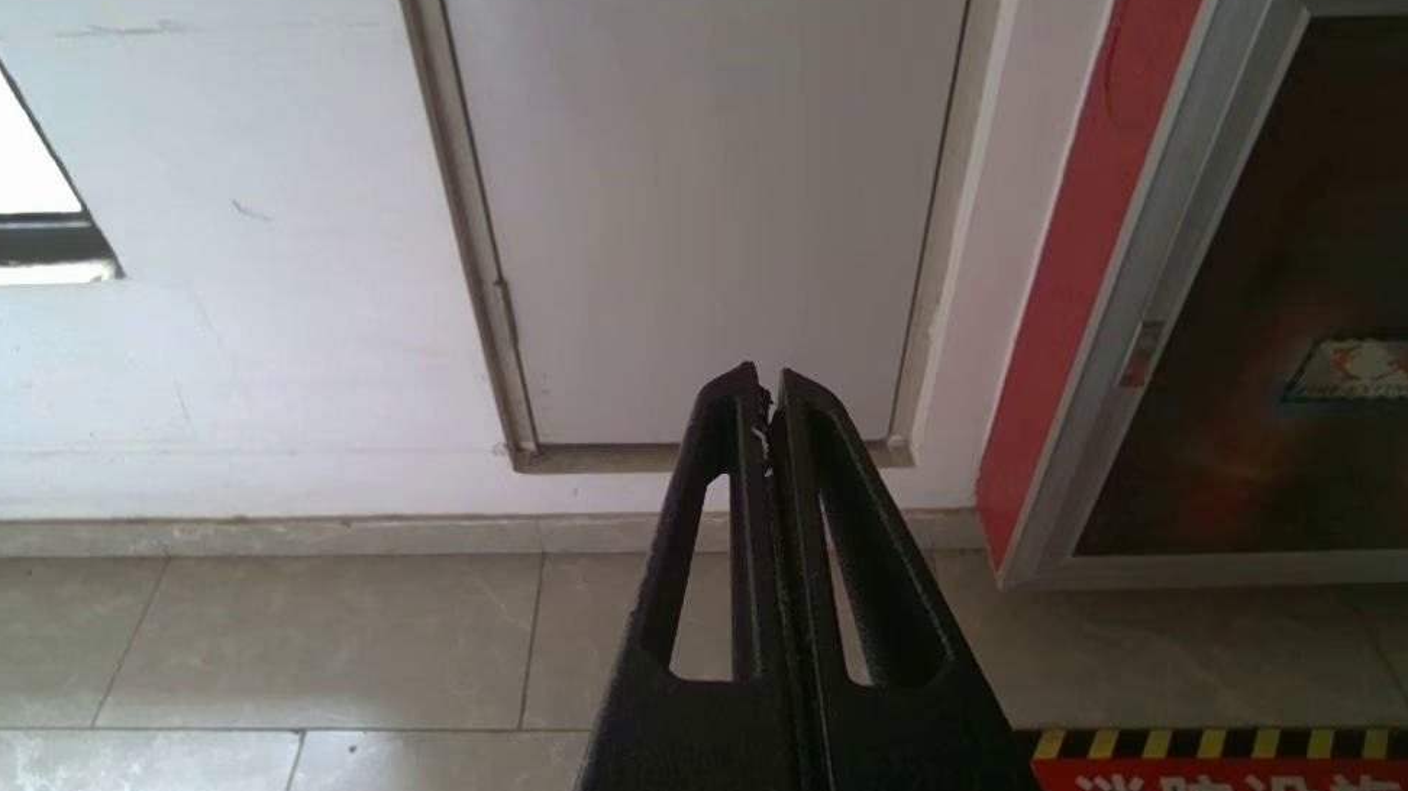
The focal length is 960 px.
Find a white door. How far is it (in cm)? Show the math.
Location: (694, 170)
Endpoints: (483, 181), (933, 181)
Span in pixels = 933 - 483 = 450 px
Real span ≈ 48.8 cm
Distance = focal length * real span / span in pixels = 960 * 48.8 / 450 = 104.1 cm
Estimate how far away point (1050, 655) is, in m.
1.31
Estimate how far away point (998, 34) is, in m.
0.90
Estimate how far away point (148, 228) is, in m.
1.06
